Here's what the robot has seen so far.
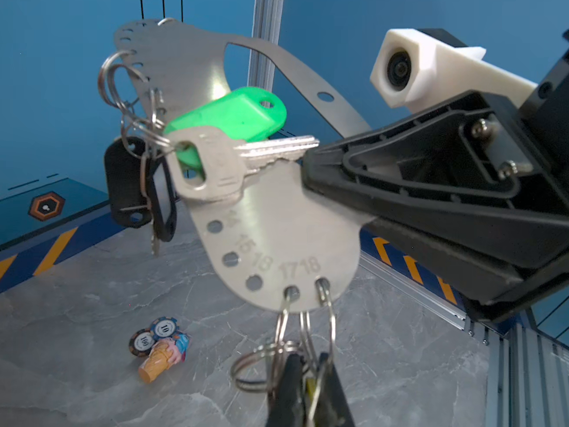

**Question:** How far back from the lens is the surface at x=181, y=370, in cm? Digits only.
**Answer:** 44.1

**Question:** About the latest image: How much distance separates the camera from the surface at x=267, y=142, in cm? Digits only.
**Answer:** 10.0

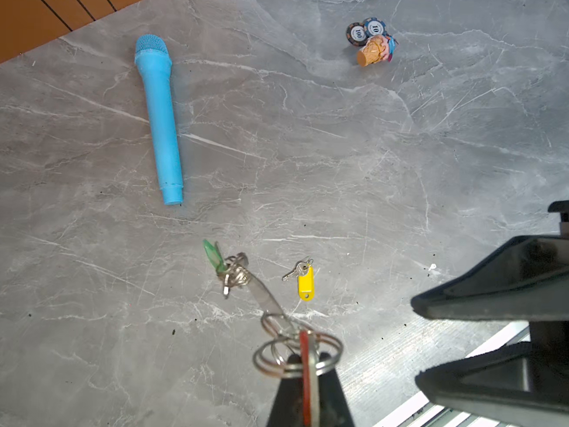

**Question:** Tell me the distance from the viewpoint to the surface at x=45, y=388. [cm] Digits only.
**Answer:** 41.7

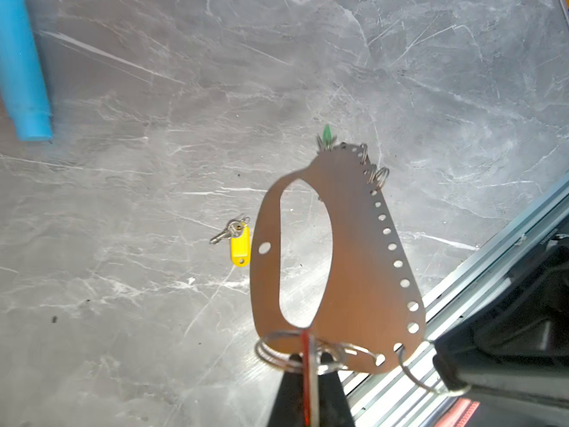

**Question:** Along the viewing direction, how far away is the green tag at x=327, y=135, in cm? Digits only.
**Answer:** 37.2

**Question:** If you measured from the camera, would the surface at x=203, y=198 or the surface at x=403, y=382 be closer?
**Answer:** surface at x=203, y=198

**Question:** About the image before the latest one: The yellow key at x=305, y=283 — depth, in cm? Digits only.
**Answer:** 42.1

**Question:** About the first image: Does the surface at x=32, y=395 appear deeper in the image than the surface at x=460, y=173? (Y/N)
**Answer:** Y

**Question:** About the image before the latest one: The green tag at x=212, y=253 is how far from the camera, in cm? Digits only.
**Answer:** 42.8

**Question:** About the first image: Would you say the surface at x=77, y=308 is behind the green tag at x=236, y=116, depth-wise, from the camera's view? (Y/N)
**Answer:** Y

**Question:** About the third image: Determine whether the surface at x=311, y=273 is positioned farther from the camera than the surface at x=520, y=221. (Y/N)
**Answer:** N

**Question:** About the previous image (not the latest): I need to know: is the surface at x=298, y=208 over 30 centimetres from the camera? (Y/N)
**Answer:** Y

